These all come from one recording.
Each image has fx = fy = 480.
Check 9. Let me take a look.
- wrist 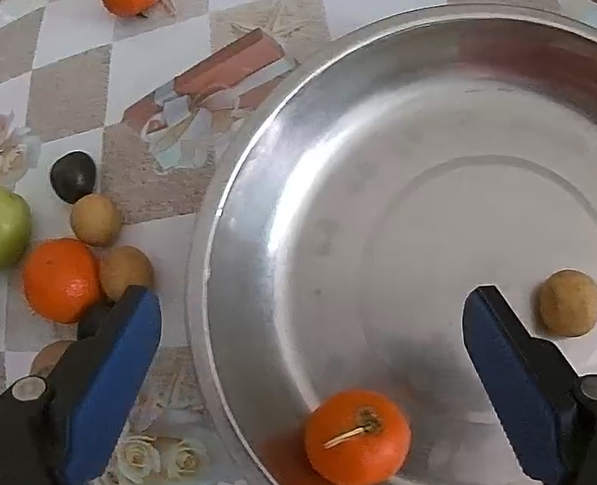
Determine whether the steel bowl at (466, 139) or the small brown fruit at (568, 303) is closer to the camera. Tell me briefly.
That's the small brown fruit.
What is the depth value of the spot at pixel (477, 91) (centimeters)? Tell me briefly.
Around 20.4 cm.
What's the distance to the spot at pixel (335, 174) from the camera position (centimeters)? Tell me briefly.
It's 21.0 cm away.
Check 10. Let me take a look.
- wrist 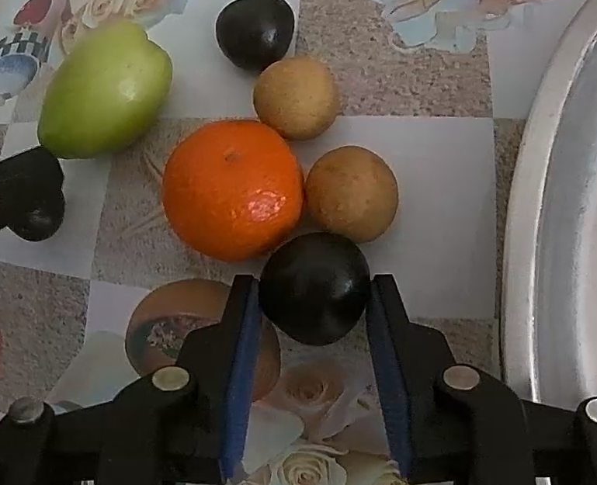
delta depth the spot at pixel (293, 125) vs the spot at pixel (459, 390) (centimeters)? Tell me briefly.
Roughly 5.7 cm farther from the camera.
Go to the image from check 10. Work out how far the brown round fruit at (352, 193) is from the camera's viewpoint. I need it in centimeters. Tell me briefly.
The camera is 12.1 cm from the brown round fruit at (352, 193).
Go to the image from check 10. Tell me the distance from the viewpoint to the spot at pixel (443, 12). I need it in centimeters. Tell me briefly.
About 14.6 cm from the camera.
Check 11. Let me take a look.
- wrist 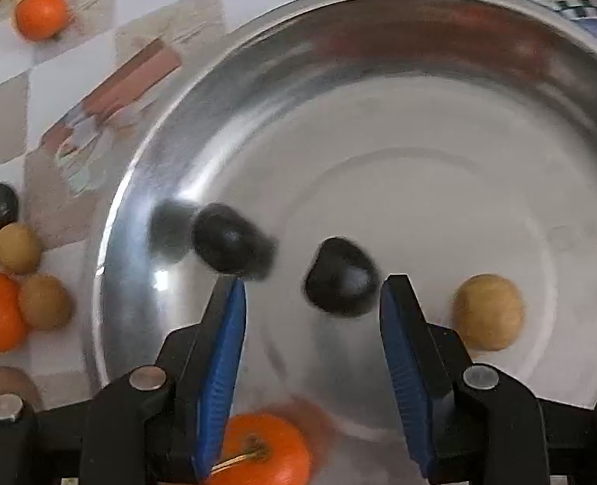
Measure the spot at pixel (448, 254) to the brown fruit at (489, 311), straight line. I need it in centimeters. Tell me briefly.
About 3.5 cm, straight-line.
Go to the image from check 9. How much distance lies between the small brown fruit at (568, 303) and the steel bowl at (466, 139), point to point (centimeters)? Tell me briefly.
My estimate is 8.8 cm.
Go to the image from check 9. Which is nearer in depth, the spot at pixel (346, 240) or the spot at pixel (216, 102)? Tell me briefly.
The spot at pixel (346, 240) is nearer.
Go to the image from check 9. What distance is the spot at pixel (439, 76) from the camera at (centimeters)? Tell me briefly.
Looks like 20.4 cm.
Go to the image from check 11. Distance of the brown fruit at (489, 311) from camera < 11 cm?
no
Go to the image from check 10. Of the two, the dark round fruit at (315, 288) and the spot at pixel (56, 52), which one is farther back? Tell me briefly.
The more distant is the spot at pixel (56, 52).
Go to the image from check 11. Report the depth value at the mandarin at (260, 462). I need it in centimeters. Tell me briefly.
Looks like 14.3 cm.
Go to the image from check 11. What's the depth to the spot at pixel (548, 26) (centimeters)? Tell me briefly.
Roughly 15.1 cm.
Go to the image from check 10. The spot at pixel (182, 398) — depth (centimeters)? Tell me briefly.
Roughly 7.8 cm from the viewpoint.
